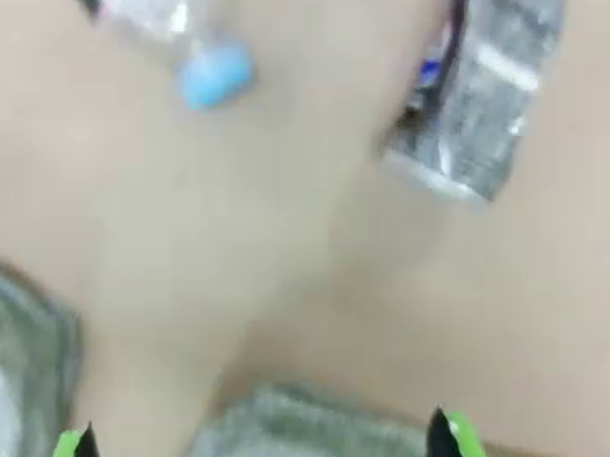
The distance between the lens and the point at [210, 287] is 11.0 inches.
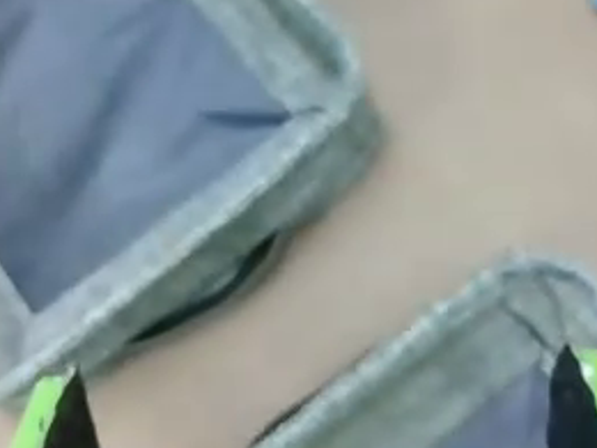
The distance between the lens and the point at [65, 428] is 5.1 inches.
